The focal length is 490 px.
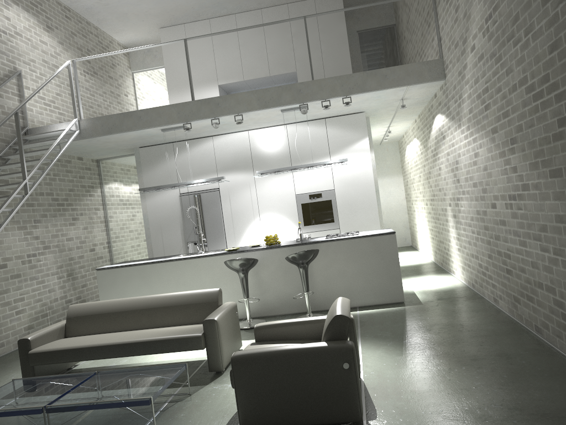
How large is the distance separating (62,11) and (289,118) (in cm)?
502

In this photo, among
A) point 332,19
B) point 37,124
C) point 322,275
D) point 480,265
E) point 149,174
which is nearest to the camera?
point 480,265

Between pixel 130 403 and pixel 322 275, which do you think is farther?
pixel 322 275

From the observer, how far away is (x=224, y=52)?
11061mm

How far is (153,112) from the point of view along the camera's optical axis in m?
7.53

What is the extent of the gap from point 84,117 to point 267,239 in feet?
16.4

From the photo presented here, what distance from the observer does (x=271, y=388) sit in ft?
10.6

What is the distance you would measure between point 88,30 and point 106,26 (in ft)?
1.82

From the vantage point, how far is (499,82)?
469cm

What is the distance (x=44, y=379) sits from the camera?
4.32 m

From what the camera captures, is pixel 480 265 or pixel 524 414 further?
pixel 480 265

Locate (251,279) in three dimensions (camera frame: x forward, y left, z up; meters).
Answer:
(6.96, 0.45, -0.95)

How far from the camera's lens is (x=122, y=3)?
9818 millimetres

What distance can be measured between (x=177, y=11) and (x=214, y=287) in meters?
6.54

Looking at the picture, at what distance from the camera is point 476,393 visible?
3458mm

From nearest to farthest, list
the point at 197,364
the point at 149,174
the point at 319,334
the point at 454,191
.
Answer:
1. the point at 319,334
2. the point at 197,364
3. the point at 454,191
4. the point at 149,174

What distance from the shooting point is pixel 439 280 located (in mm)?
8030

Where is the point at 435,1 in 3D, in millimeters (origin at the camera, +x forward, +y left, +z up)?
(6913, -2155, 2974)

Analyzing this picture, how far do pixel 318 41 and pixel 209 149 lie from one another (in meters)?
3.81

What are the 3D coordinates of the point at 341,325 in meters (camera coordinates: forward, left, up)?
(3.32, -0.40, -0.77)

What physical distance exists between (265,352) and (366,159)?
5845 millimetres

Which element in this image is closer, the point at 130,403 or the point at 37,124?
the point at 130,403

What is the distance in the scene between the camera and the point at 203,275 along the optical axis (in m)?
7.06
